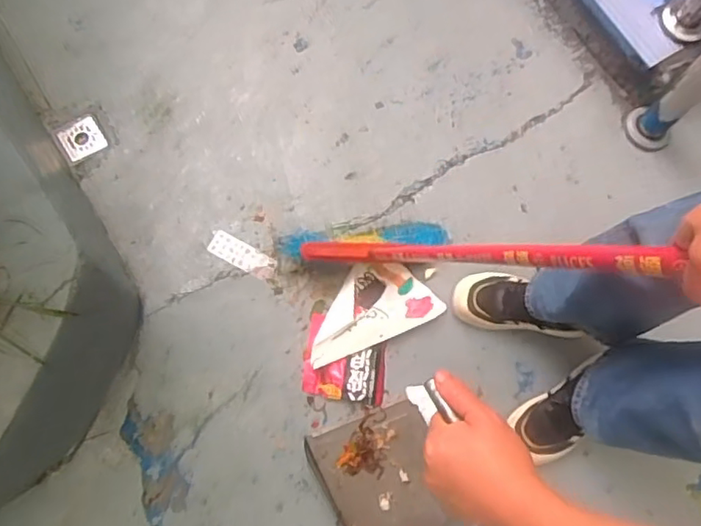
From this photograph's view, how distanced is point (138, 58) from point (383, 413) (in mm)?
915

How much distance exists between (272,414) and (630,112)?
98.4 cm

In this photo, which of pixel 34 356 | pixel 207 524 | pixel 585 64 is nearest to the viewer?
pixel 34 356

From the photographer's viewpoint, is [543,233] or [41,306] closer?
[41,306]

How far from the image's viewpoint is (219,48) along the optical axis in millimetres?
1303

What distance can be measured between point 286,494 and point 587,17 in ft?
3.904

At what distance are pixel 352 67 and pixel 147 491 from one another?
0.942m

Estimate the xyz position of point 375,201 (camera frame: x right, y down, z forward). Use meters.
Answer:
(0.052, -0.126, 1.201)

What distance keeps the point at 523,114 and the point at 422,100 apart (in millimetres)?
221

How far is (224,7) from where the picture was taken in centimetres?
133.5

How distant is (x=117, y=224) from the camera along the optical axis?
3.842 ft

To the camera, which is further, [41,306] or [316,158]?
[316,158]

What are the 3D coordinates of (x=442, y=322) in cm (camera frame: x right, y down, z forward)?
(17.6, 11.3, 112.0)

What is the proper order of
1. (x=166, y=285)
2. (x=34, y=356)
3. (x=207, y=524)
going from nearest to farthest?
(x=34, y=356) → (x=207, y=524) → (x=166, y=285)

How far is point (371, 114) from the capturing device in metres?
1.266

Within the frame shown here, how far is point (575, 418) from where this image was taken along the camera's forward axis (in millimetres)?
1013

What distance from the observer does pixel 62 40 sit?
1300 mm

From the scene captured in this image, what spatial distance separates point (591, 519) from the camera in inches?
14.68

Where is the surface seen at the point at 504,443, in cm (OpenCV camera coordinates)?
(11.6, 13.5, 44.0)

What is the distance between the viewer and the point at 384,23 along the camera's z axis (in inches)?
52.39

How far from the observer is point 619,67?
4.124 feet

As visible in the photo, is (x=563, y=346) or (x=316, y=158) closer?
(x=563, y=346)

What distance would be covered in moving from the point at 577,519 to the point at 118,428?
90.9 cm
